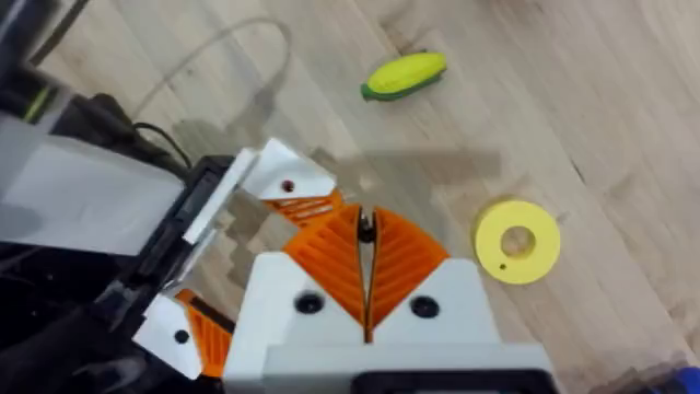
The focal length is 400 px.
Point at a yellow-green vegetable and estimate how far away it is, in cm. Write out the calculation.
Pixel: (405, 74)
Edges: (361, 93), (445, 59)
Span in the image = √((445 − 361)² + (93 − 59)²) = 91 px
True span ≈ 9.1 cm
Depth = focal length × true span ÷ span in the image = 400 × 9.1 ÷ 91 = 40.0 cm
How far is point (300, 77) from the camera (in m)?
0.434
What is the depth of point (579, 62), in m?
0.420
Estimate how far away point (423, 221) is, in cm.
44.3
